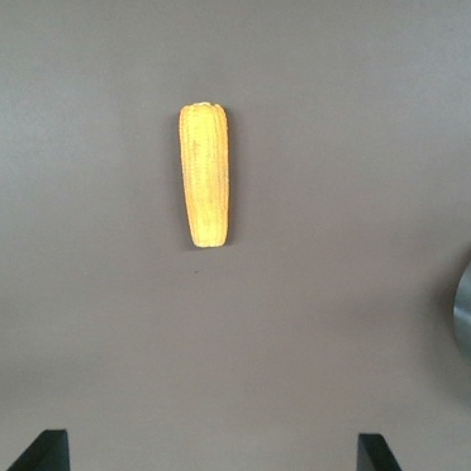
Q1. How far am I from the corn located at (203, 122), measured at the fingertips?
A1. 40.3 centimetres

